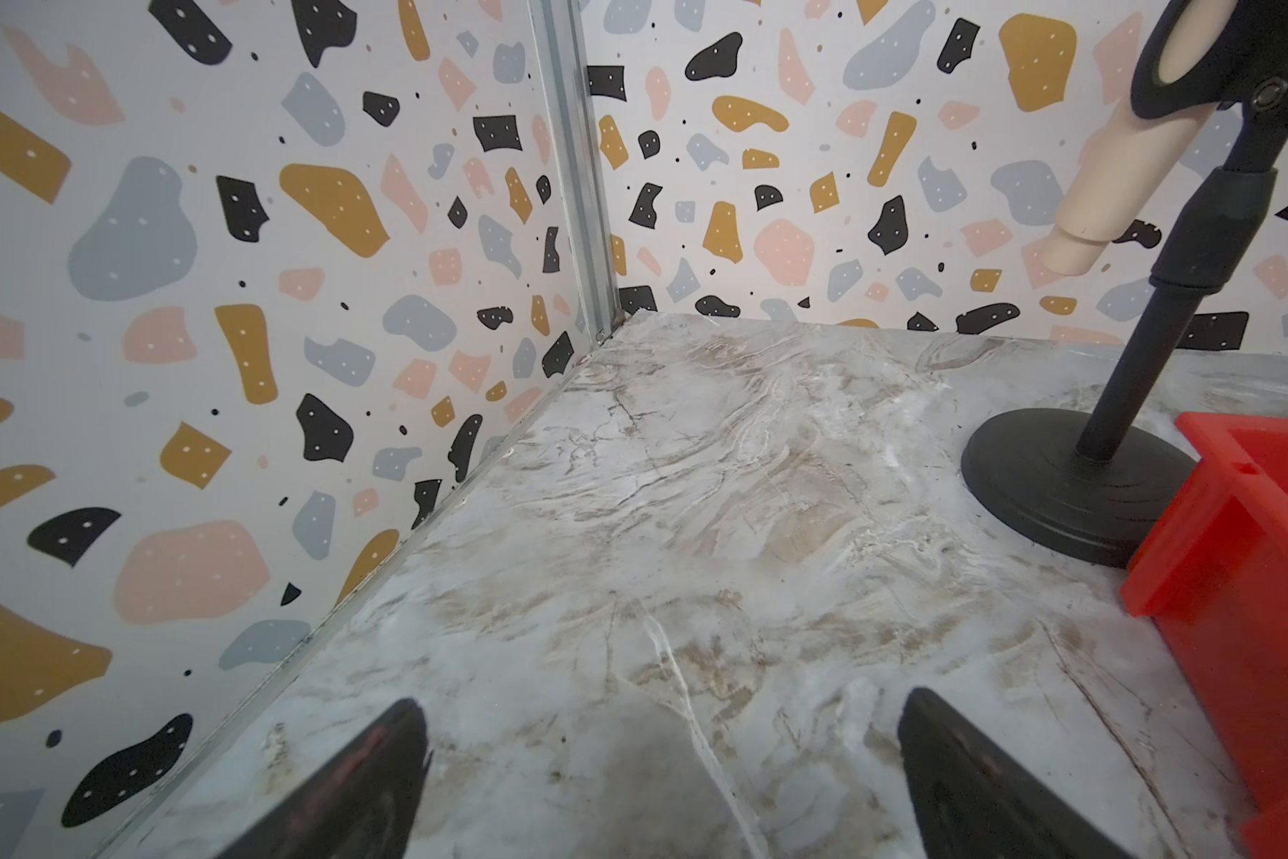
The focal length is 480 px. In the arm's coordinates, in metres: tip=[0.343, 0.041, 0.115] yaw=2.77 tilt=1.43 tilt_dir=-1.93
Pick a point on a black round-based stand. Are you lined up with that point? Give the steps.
Black round-based stand: at (1060, 491)
Going straight down, the gripper lands: below the picture
Gap right in the picture: about 0.209 m
Gap up in the picture: about 0.148 m
Picture right, in the arm's axes = (cos(yaw), sin(yaw)) = (cos(2.77), sin(2.77)) = (-0.932, 0.363)
Picture up, in the arm's axes = (-sin(yaw), cos(yaw)) = (-0.363, -0.932)
Move = gap right * picture right + gap up * picture up = 0.209 * (-0.932, 0.363) + 0.148 * (-0.363, -0.932) = (-0.249, -0.062) m
Goal = tip + move = (0.343, 0.041) + (-0.249, -0.062) = (0.094, -0.021) m
Length of the move = sqrt((-0.249)^2 + (-0.062)^2) = 0.257 m
Lined up (within 0.02 m)? 0.257 >= 0.02, so no
